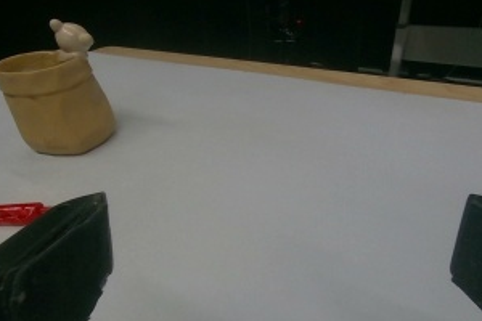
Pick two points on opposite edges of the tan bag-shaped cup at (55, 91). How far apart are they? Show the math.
Real size ≈ 7.6 cm
Opposite edges: (12, 112), (93, 74)
Apparent size = √((93 − 12)² + (112 − 74)²) = 89 px
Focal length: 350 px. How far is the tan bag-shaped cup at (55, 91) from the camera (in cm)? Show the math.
Depth = focal length × real size / apparent size = 350 × 7.6 / 89 = 29.9 cm
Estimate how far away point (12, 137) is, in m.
0.360
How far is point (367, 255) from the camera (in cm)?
19.9
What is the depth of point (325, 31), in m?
1.818
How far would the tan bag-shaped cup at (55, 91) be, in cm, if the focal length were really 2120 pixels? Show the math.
Depth = focal length × real size / apparent size = 2120 × 7.6 / 89 = 181.0 cm
